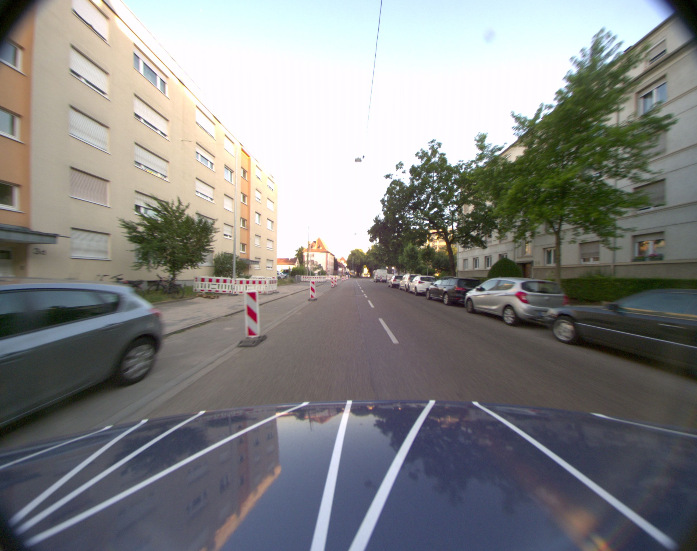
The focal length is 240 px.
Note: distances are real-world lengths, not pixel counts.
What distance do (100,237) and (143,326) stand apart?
43.7 ft

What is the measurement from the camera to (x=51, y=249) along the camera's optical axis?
34.2 ft

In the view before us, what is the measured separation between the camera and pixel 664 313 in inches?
153

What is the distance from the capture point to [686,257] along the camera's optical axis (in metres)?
13.0

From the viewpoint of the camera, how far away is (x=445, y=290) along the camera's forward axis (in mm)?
12307

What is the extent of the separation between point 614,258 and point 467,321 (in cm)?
1632

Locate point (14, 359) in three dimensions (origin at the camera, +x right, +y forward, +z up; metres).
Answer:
(-3.07, 2.24, -0.74)

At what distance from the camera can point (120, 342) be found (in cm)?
322

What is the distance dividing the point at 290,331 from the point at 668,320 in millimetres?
7702

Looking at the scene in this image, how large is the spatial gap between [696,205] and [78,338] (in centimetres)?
2366

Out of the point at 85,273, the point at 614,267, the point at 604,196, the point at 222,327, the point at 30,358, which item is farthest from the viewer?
the point at 614,267

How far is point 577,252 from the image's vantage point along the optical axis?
1934 cm

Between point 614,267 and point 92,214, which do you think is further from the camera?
point 614,267

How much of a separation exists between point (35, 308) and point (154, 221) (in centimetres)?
1337

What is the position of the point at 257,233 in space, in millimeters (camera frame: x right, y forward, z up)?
(-11198, 29614, 5345)

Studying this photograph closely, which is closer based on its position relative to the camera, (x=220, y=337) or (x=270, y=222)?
(x=220, y=337)

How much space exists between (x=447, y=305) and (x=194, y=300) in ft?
42.6

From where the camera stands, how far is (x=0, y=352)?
220 cm

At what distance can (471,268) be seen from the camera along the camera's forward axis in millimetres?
36439

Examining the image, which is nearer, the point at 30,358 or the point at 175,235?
the point at 30,358

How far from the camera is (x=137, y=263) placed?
46.9ft

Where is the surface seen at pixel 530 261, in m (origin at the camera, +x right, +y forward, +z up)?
(17.82, 24.08, 1.64)

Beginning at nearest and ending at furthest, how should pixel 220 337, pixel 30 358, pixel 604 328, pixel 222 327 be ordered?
pixel 30 358 < pixel 604 328 < pixel 220 337 < pixel 222 327
